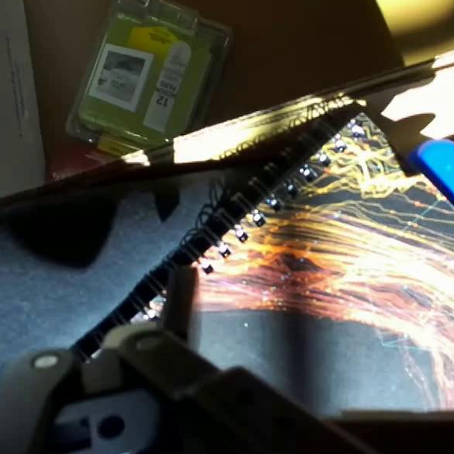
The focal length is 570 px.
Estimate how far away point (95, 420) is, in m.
0.111
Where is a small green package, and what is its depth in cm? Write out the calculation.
Position in the image: (142, 99)
Edge pixels: (95, 60), (207, 102)
Size in pixels = sqrt((207 - 95)**2 + (102 - 60)**2) = 120 px
True size ~ 9.7 cm
Depth = focal length * true size / size in pixels = 570 * 9.7 / 120 = 46.1 cm
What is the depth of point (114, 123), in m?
0.457
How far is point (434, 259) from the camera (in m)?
0.220
